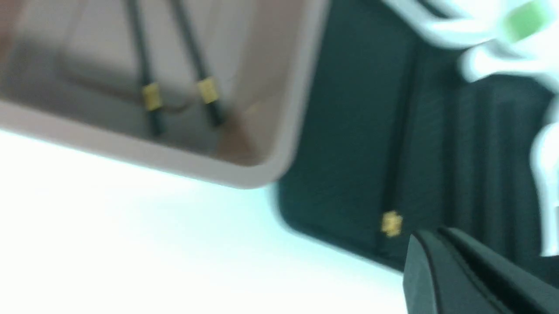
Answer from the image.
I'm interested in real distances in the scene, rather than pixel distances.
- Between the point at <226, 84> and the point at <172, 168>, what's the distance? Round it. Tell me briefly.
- Somewhere around 6 inches.
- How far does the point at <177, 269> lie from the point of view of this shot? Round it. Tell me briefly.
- The camera is 12 inches from the point at <177, 269>.
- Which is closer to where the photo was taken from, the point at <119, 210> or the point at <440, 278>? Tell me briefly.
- The point at <440, 278> is the nearer one.
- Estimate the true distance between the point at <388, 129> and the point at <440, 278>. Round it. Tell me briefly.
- Somewhere around 14 inches.
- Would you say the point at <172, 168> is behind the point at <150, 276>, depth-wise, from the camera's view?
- no
